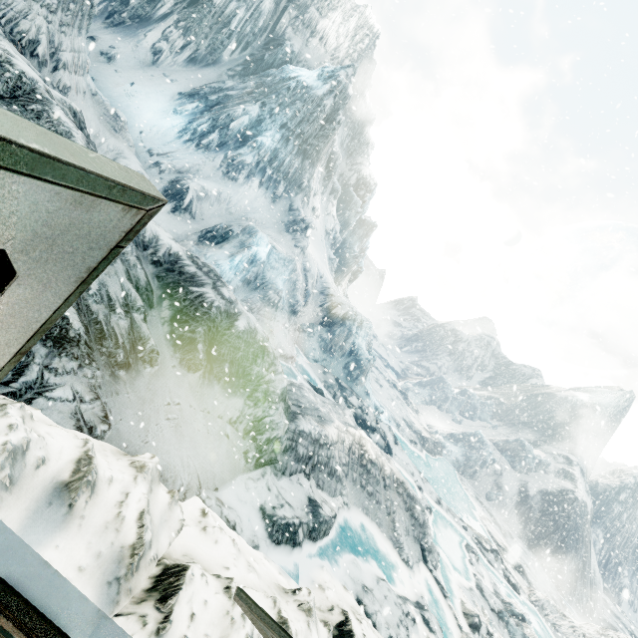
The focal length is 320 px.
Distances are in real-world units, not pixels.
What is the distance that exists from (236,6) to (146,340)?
33044 mm

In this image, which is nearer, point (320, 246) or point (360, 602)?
point (360, 602)

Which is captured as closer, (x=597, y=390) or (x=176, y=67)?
(x=176, y=67)

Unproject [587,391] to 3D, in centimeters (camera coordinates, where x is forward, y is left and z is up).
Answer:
(6981, -5880, -1582)

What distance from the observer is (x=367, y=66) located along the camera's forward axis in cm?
4034

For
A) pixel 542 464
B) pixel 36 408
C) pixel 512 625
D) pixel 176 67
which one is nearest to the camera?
pixel 36 408

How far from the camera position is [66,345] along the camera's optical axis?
679 cm

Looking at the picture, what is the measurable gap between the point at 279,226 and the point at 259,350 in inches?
648

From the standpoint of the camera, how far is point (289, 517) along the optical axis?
9734 millimetres

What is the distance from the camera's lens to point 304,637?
6.60m

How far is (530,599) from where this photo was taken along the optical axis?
26.5 m

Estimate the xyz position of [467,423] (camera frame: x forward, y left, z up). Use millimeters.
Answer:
(60156, -27916, -19645)

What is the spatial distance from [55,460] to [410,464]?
1007 inches

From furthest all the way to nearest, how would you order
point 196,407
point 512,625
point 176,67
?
point 176,67
point 512,625
point 196,407

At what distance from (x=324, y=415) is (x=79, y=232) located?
15815 mm

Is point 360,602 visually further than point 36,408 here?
Yes

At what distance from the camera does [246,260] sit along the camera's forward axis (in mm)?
19531

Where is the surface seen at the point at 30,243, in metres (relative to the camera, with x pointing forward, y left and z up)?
(0.95, 0.86, 0.23)

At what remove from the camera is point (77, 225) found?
1.04 metres

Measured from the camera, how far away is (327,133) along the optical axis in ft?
94.1

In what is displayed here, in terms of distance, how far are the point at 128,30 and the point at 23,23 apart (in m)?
14.6

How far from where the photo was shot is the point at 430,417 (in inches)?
2158

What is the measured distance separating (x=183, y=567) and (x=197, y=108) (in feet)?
95.2
